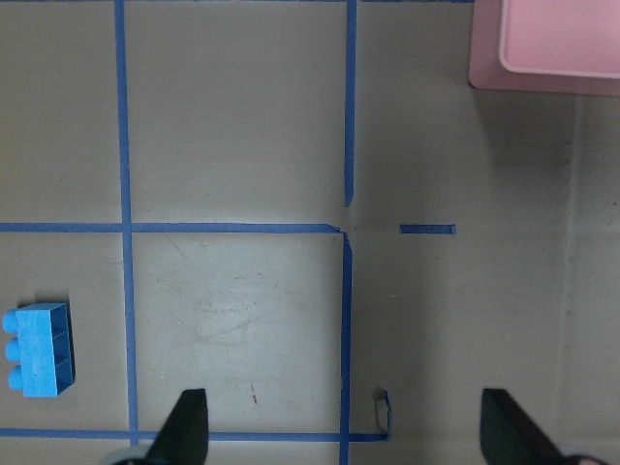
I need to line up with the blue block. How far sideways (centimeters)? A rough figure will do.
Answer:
Probably 30 cm left.
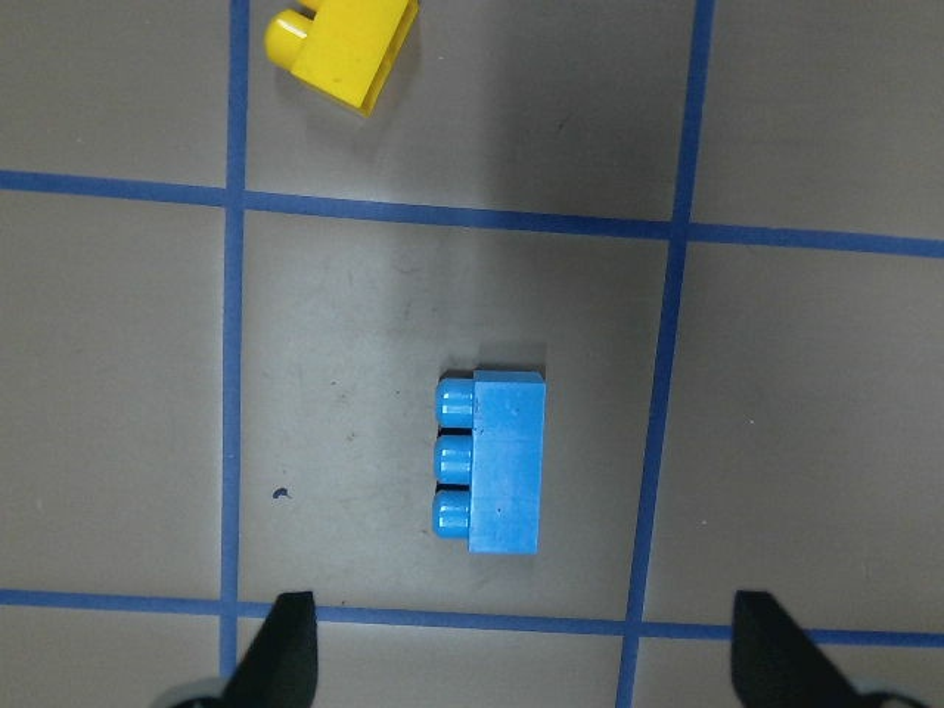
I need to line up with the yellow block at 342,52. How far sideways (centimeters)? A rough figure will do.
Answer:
Probably 8 cm left.
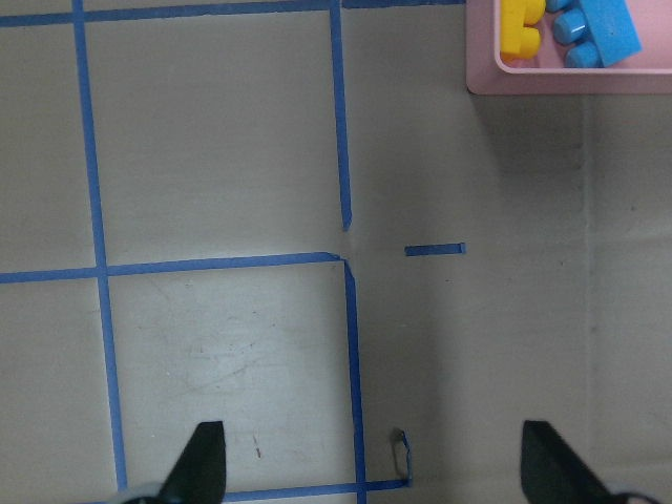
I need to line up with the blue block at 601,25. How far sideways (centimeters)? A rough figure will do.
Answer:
Probably 22 cm right.
